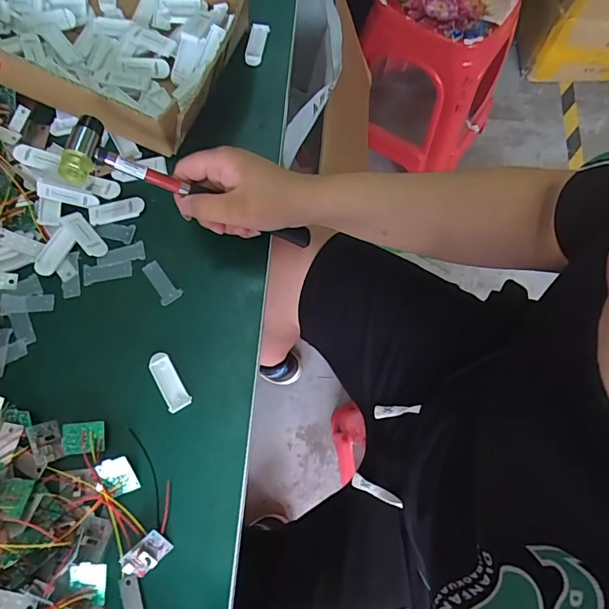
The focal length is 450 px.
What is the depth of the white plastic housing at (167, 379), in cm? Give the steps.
Opposite edges: (153, 355), (182, 409)
Actual span across the line of sight ≈ 5.7 cm
Apparent span = √((182 - 153)² + (409 - 355)²) = 61 px
Depth = focal length × actual span / apparent span = 450 × 5.7 / 61 = 42.0 cm
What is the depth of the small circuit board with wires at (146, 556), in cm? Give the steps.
Opposite edges: (124, 575), (165, 537)
Actual span across the line of sight ≈ 4.6 cm
Apparent span = √((165 - 124)² + (575 - 537)²) = 56 px
Depth = focal length × actual span / apparent span = 450 × 4.6 / 56 = 37.0 cm
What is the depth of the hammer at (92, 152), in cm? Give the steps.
Opposite edges: (65, 144), (310, 236)
Actual span across the line of sight ≈ 24.4 cm
Apparent span = √((310 - 65)² + (236 - 144)²) = 262 px
Depth = focal length × actual span / apparent span = 450 × 24.4 / 262 = 41.9 cm
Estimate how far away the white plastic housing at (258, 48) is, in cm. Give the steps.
Opposite edges: (261, 24), (250, 66)
Actual span across the line of sight ≈ 5.2 cm
Apparent span = √((261 - 250)² + (66 - 24)²) = 43 px
Depth = focal length × actual span / apparent span = 450 × 5.2 / 43 = 54.4 cm
